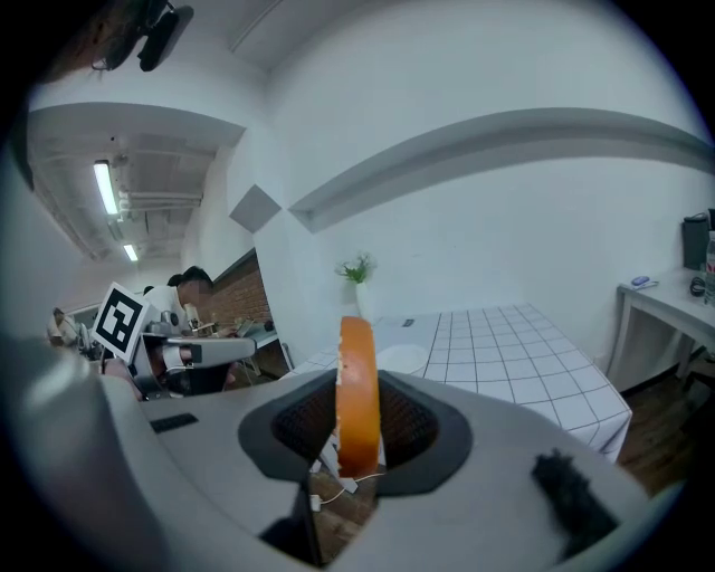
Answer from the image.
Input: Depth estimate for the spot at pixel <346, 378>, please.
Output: Around 0.089 m
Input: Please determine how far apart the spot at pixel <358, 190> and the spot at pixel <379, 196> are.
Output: Around 0.123 m
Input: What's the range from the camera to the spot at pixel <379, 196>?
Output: Around 0.733 m
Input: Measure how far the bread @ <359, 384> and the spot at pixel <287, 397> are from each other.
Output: Around 0.040 m
